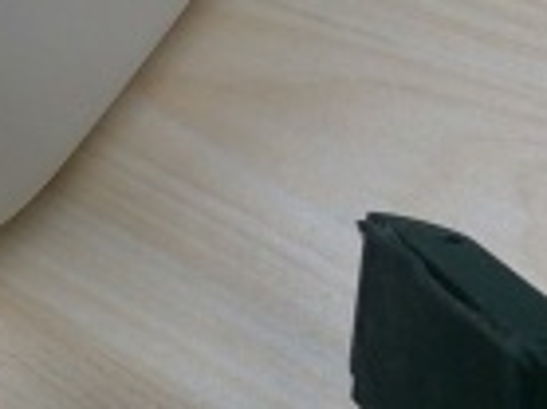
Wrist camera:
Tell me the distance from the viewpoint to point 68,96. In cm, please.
14.5 cm.
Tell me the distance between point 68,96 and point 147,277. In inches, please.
1.4 in.
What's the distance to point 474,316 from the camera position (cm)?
8.2 cm.
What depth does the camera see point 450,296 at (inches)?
3.4 in.
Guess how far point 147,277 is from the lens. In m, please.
0.155 m.
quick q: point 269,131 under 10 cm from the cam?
No.
